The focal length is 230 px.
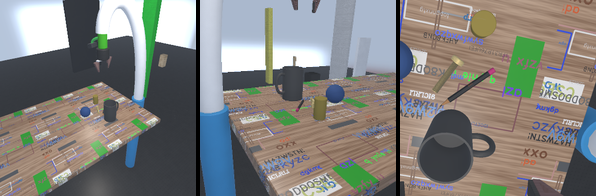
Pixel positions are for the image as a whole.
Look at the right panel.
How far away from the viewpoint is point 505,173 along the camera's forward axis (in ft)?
1.467

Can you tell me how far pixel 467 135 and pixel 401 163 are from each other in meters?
0.179

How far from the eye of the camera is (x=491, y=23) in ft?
1.057

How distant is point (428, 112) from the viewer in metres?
0.400

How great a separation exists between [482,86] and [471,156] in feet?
0.456

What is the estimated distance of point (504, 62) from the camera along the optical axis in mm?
399

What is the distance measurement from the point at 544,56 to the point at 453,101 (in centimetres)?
17.8

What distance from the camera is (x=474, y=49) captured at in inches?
15.24

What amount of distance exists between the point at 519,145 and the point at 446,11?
10.79 inches

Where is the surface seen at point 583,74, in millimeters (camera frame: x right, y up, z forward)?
(152, 41, 423)

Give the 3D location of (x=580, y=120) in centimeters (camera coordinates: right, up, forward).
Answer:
(15.4, -4.2, 44.2)

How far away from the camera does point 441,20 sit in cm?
36.9

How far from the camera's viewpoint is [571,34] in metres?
0.404

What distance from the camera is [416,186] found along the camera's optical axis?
429 mm

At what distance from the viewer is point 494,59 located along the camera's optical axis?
1.296ft

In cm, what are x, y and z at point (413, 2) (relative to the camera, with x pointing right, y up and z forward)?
(-13.7, 15.6, 35.7)

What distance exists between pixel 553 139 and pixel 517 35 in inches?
8.11
